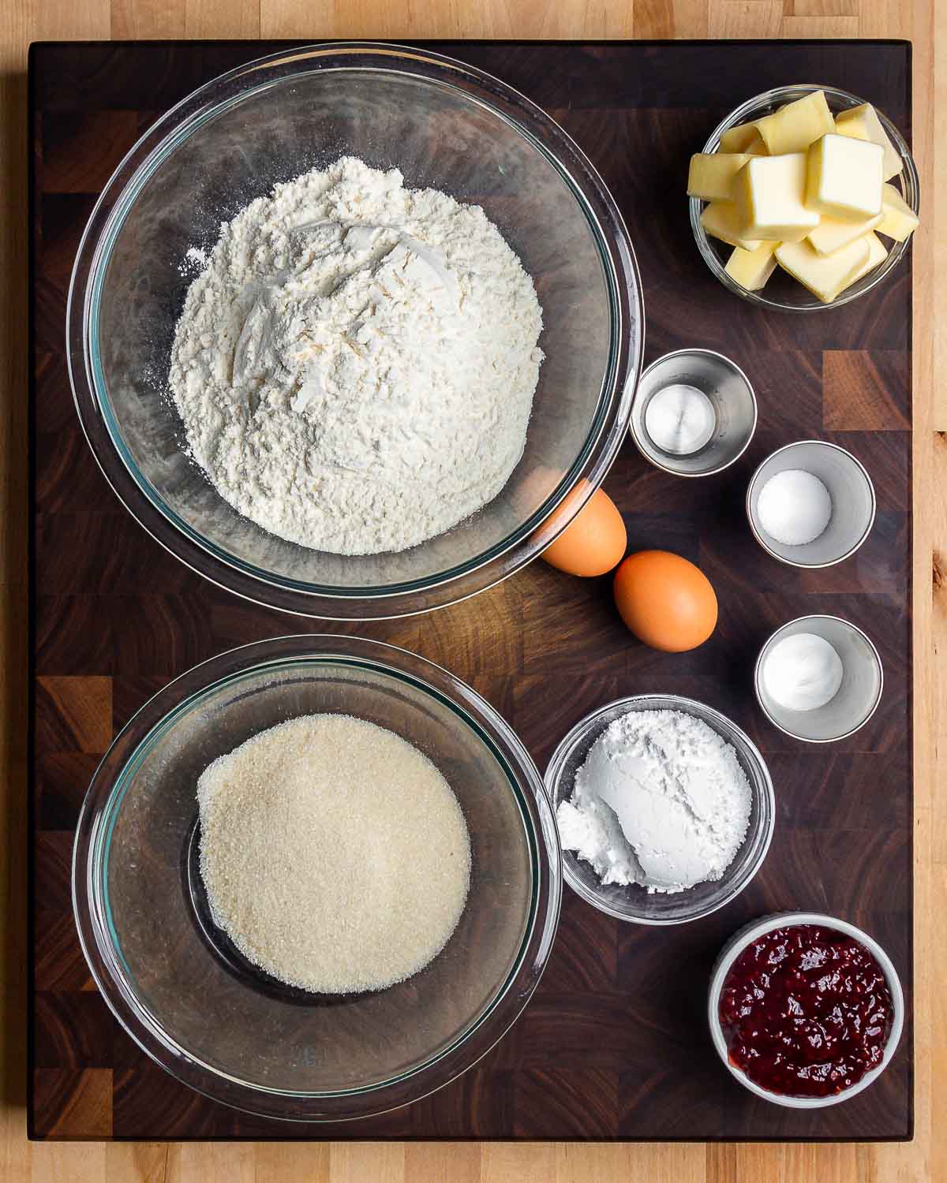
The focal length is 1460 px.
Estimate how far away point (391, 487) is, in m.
0.638
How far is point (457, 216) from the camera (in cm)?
65.1
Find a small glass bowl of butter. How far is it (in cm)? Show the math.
Pixel: (783, 281)
Edge pixels: (776, 309), (837, 91)
Span in pixels = sqrt((837 - 776)**2 + (309 - 91)**2) = 226 px
Actual span ~ 10.8 cm
Distance = focal length * actual span / span in pixels = 1460 * 10.8 / 226 = 69.8 cm
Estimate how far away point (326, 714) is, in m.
0.687
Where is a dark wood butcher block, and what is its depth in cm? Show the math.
Pixel: (510, 632)
Edge pixels: (502, 1137), (527, 44)
Span in pixels = sqrt((527 - 502)**2 + (1137 - 44)**2) = 1093 px
Actual span ~ 53.4 cm
Distance = focal length * actual span / span in pixels = 1460 * 53.4 / 1093 = 71.3 cm
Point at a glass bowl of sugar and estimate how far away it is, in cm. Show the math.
Pixel: (255, 1005)
Edge pixels: (73, 887), (560, 891)
Span in pixels = sqrt((560 - 73)**2 + (891 - 887)**2) = 487 px
Actual span ~ 22.7 cm
Distance = focal length * actual span / span in pixels = 1460 * 22.7 / 487 = 68.1 cm
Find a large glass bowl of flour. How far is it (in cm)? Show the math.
Pixel: (428, 151)
Edge pixels: (68, 326), (641, 293)
Span in pixels = sqrt((641 - 68)**2 + (326 - 293)**2) = 574 px
Actual span ~ 25.9 cm
Distance = focal length * actual span / span in pixels = 1460 * 25.9 / 574 = 65.9 cm
